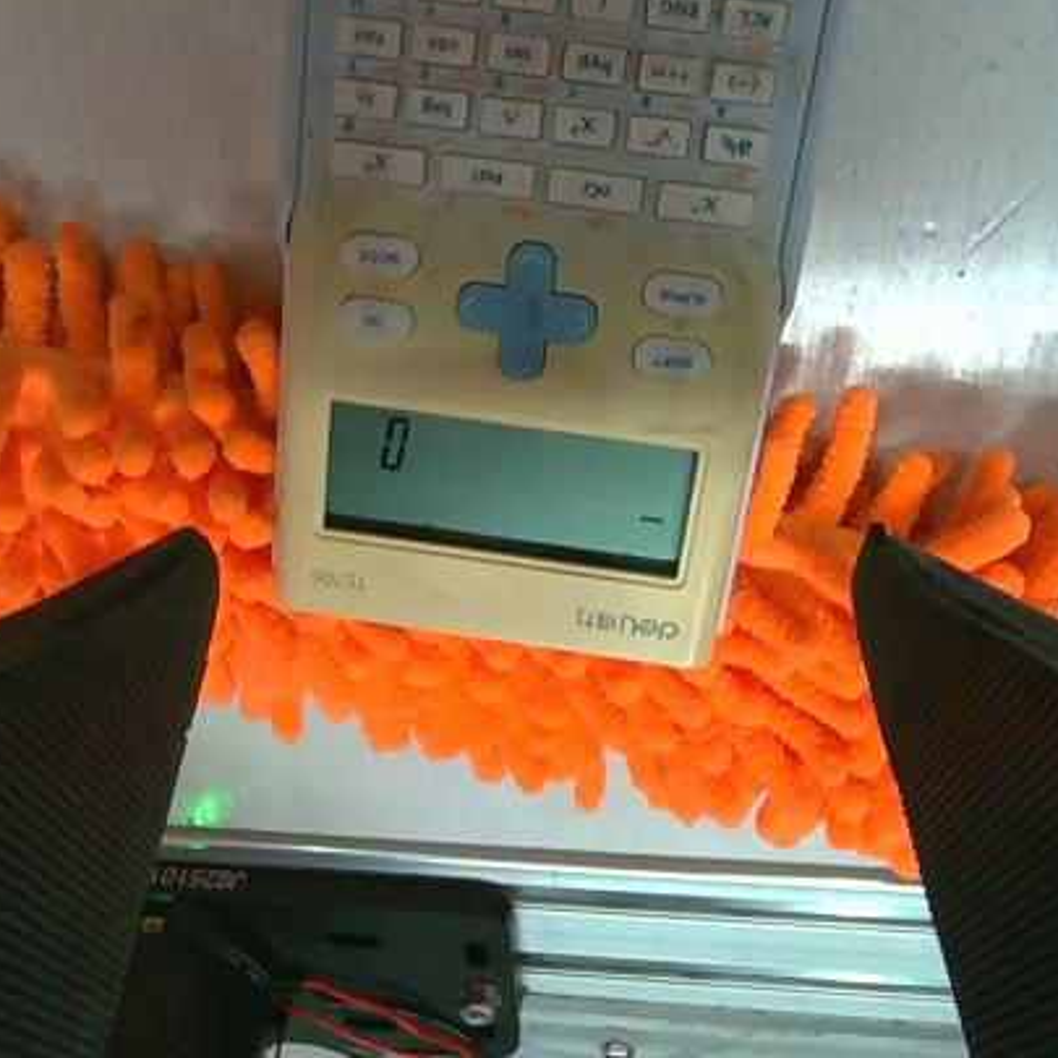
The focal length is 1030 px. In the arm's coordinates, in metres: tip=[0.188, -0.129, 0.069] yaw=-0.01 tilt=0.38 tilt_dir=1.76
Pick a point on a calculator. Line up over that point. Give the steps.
Calculator: at (562, 11)
Where the gripper would land: (542, 481)
Offset right in the picture ~ 0.002 m
Offset up in the picture ~ 0.070 m
Picture right, in the arm's axes = (cos(yaw), sin(yaw)) = (cos(-0.01), sin(-0.01)) = (1.000, -0.010)
Picture up, in the arm's axes = (-sin(yaw), cos(yaw)) = (0.010, 1.000)
Move = offset right * picture right + offset up * picture up = 0.002 * (1.000, -0.010) + 0.070 * (0.010, 1.000) = (0.003, 0.070) m
New position = tip + move = (0.188, -0.129) + (0.003, 0.070) = (0.191, -0.059) m
Length of the move = sqrt(0.003**2 + 0.070**2) = 0.070 m
Lined up before moving (within 0.02 m)? 0.070 >= 0.02, so no
